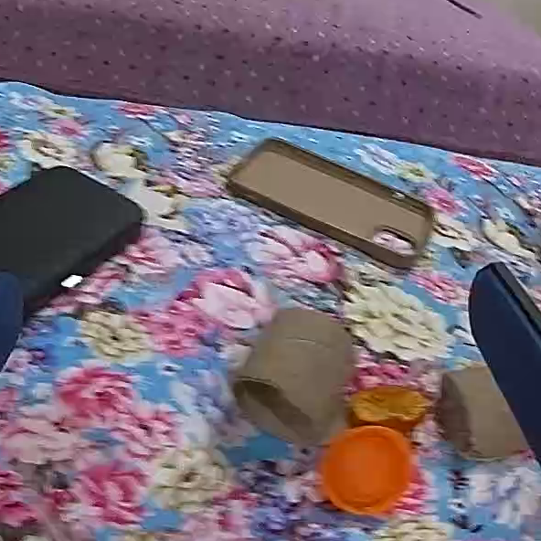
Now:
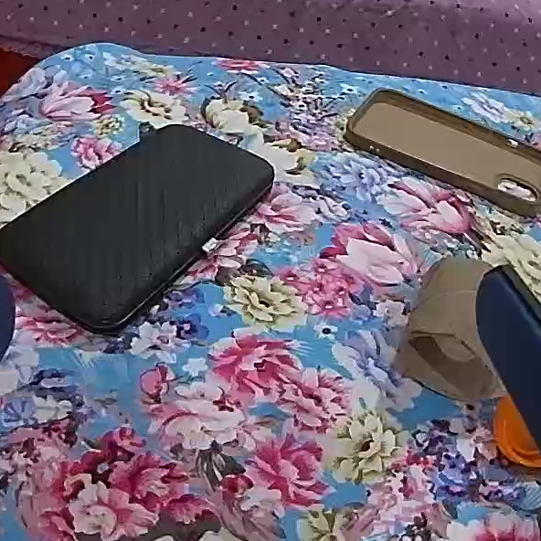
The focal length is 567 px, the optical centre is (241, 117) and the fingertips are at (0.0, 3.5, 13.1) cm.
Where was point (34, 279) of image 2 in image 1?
out of view
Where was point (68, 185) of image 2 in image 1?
out of view
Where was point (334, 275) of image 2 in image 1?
[186, 317]
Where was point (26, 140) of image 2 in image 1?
out of view
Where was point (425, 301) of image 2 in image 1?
[257, 347]
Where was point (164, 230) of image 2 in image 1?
[31, 265]
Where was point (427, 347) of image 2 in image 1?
[262, 391]
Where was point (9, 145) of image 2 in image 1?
out of view
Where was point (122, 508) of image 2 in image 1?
out of view
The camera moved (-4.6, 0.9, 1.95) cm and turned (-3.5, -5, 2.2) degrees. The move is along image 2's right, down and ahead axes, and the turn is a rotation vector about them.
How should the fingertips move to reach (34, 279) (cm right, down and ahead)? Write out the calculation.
Same point in image 1: out of view, so can't triangulate
Estimated depth ≈ 23.4 cm
Right of the camera ≈ -9.3 cm
Down from the camera ≈ 7.2 cm
Offset = (right, down, depth) - fingertips = (-9.3, 7.2, 23.4) - (0.0, 3.5, 13.1) = (-9.3, 3.7, 10.3) cm
Would closing now pinch that exact spot? no
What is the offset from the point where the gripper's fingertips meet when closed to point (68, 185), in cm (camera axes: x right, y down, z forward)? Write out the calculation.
Same point in image 1: out of view, so can't triangulate
Estimated depth ≈ 28.5 cm
Right of the camera ≈ -9.1 cm
Down from the camera ≈ 3.5 cm
Offset = (right, down, depth) - fingertips = (-9.1, 3.5, 28.5) - (0.0, 3.5, 13.1) = (-9.1, 0.0, 15.4) cm
Would closing now pinch that exact spot? no
